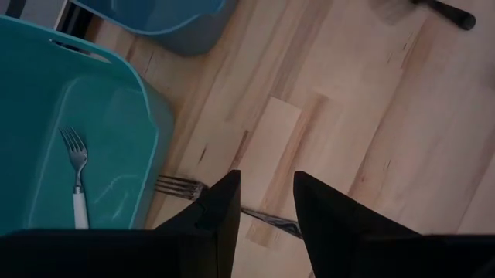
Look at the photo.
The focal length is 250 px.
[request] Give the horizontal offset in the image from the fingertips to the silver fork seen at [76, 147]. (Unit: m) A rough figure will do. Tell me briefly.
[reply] Looks like 0.23 m to the left.
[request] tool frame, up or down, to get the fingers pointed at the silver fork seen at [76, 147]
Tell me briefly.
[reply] You'd move down.
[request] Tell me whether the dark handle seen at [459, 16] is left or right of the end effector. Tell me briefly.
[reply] Right, I think.
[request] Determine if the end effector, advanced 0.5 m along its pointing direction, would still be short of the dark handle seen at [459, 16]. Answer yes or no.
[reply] no
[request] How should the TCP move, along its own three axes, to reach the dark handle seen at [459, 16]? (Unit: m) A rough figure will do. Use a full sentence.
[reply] The gripper should go 0.24 m to the right, 0.09 m up and 0.23 m forward.
